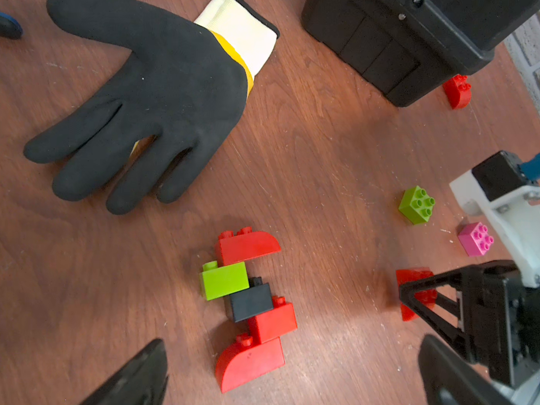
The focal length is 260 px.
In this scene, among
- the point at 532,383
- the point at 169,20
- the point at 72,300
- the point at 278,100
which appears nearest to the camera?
the point at 72,300

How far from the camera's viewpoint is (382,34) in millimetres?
279

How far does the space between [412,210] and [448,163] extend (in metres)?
0.131

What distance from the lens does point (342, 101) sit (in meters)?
0.318

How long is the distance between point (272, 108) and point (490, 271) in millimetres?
242

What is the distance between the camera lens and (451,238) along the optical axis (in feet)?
1.070

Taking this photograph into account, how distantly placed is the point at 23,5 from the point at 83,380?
27.1 cm

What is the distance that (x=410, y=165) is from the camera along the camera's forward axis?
1.093ft

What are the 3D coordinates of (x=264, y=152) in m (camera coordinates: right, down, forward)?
(-0.004, -0.048, 0.266)

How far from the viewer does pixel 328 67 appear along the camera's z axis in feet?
1.061

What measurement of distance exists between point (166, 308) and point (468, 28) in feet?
1.201

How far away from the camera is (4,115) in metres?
0.204

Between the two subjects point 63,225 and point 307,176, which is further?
point 307,176

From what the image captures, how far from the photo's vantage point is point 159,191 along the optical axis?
20.5 centimetres

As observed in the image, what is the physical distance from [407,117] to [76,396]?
0.436 m

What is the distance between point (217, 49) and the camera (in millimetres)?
255

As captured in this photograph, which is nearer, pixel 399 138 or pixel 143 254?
pixel 143 254

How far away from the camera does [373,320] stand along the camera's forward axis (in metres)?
0.262

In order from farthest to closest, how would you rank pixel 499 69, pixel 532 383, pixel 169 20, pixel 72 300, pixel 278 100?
pixel 499 69 → pixel 532 383 → pixel 278 100 → pixel 169 20 → pixel 72 300

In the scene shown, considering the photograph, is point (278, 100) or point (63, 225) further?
point (278, 100)

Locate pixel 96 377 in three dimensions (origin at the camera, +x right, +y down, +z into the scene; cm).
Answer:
(-11.4, 10.9, 18.6)

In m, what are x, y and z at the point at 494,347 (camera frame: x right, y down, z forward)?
(0.157, 0.095, 0.164)

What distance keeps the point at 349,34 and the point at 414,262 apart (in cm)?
26.9
